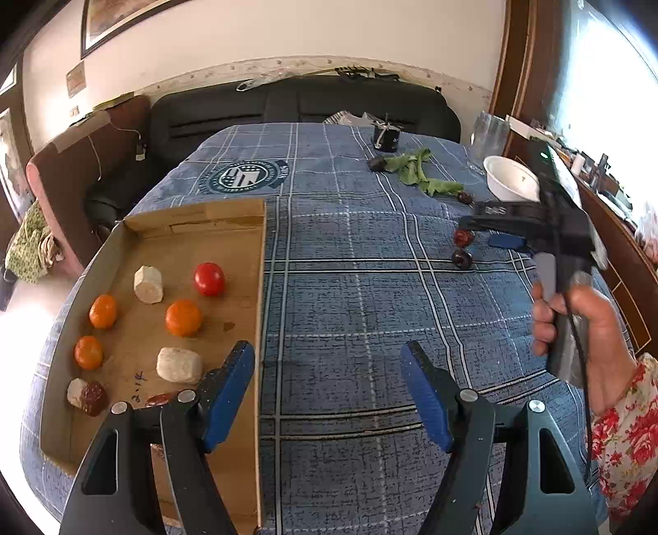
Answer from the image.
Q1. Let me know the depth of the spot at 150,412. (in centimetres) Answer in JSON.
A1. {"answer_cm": 6.4}

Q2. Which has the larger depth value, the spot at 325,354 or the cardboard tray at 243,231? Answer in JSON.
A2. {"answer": "cardboard tray at 243,231"}

